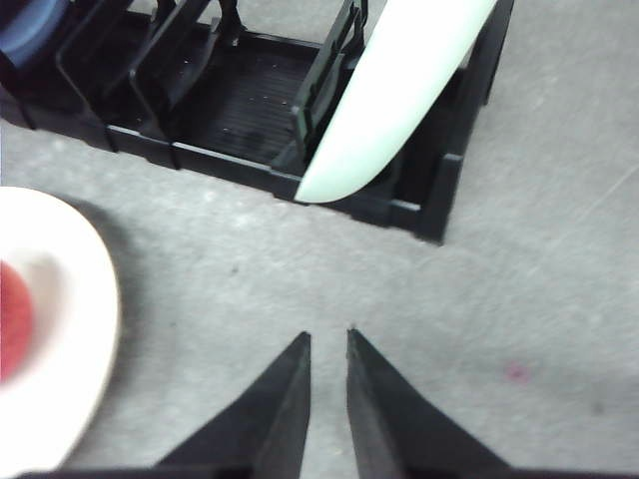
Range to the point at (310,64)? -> Roughly 12.6 in
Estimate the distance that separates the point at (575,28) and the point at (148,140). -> Roughly 11.8 in
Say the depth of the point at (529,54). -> Roughly 12.2 in
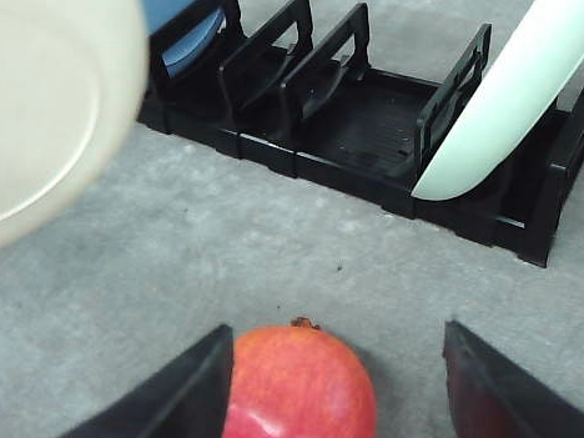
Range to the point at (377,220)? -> Roughly 14.2 in
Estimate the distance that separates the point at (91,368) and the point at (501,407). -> Roughly 11.4 in
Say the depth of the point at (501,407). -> Roughly 3.4 in
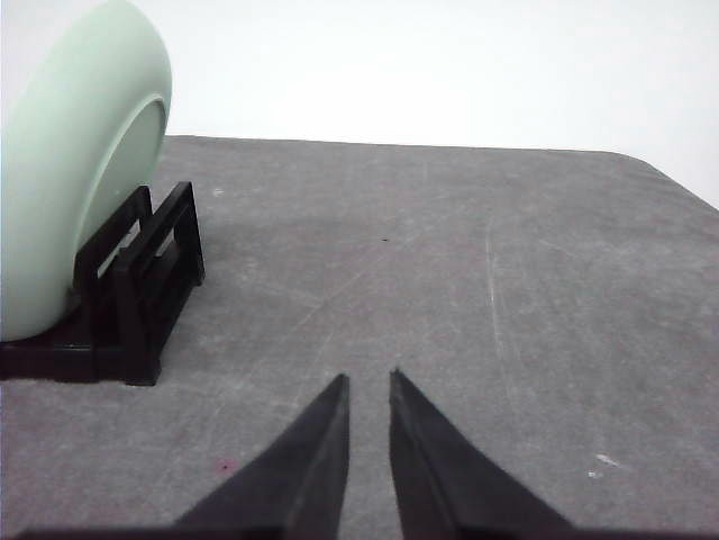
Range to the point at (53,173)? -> Roughly 8.3 in
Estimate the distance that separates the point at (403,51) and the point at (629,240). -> Roughly 14.4 in
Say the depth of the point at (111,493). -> Roughly 9.1 in
